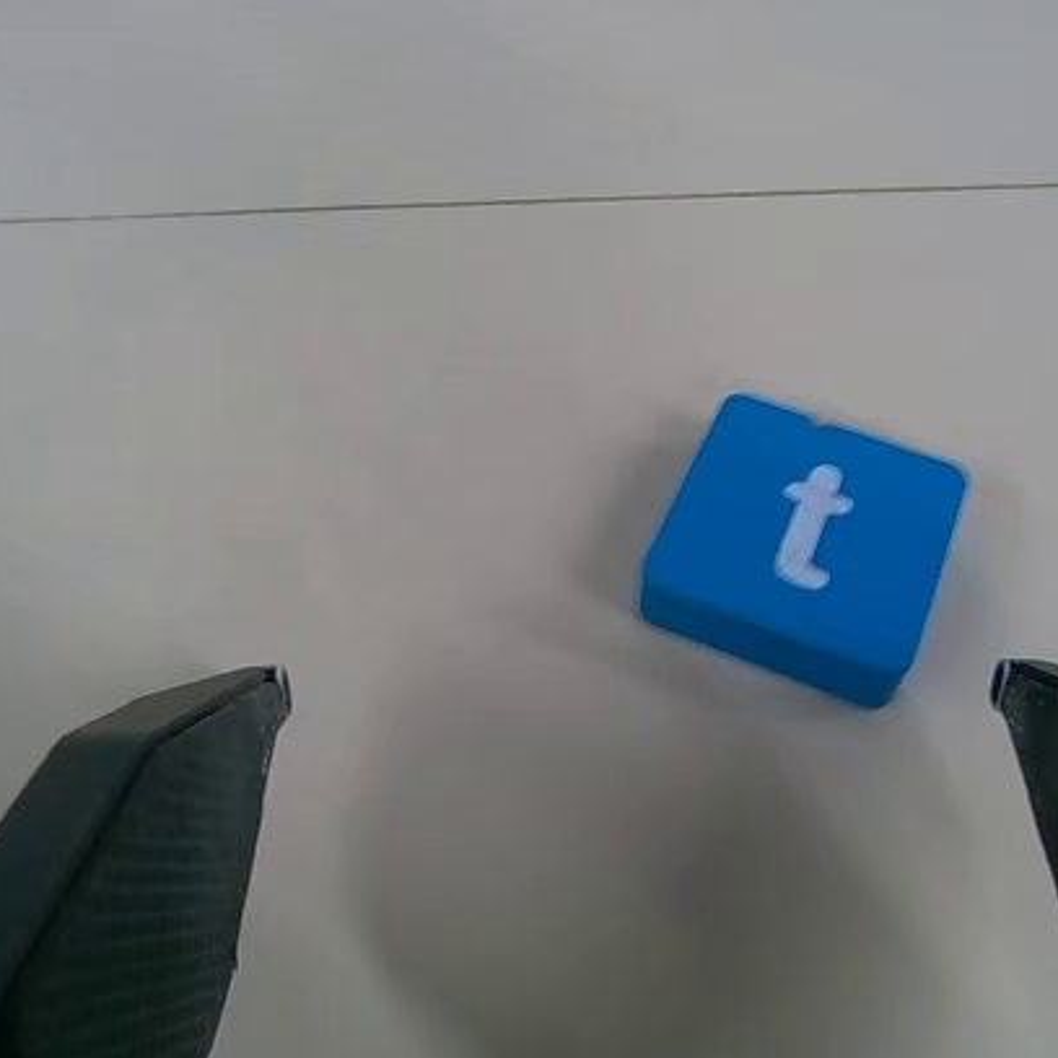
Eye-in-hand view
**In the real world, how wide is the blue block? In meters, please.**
0.034

